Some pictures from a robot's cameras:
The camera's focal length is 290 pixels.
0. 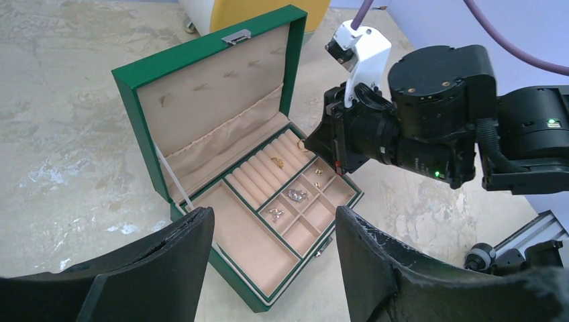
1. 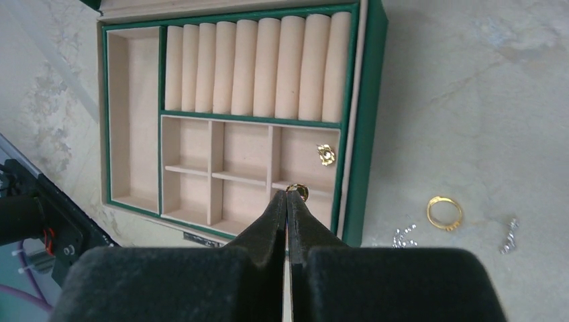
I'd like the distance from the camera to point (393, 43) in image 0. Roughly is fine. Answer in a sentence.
The distance between the lens and point (393, 43) in image 0 is 814 millimetres.
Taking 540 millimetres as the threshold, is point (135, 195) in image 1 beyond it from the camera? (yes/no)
No
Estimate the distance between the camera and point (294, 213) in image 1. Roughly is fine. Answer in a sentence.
The camera sees point (294, 213) in image 1 at a depth of 107 millimetres.
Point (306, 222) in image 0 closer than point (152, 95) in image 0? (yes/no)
No
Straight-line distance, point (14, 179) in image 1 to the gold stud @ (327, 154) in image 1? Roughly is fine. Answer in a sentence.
The actual distance between point (14, 179) in image 1 and the gold stud @ (327, 154) in image 1 is close to 500 millimetres.
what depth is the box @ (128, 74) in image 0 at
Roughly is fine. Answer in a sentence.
The box @ (128, 74) in image 0 lies at roughly 224 millimetres from the camera.
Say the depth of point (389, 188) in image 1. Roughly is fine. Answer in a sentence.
Measured from the camera, point (389, 188) in image 1 is 217 millimetres away.
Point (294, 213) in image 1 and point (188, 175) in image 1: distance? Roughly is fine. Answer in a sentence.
The segment joining point (294, 213) in image 1 and point (188, 175) in image 1 has a length of 157 millimetres.
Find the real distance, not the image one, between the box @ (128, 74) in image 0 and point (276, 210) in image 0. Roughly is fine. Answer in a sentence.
A string stretched from the box @ (128, 74) in image 0 to point (276, 210) in image 0 would measure 250 millimetres.
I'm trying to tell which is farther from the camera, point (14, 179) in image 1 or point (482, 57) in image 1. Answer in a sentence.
Comparing how far point (14, 179) in image 1 and point (482, 57) in image 1 are from the camera, the farther is point (14, 179) in image 1.
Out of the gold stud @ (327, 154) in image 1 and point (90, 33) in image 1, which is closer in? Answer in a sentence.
Depth-wise, of the gold stud @ (327, 154) in image 1 and point (90, 33) in image 1, the nearer is the gold stud @ (327, 154) in image 1.
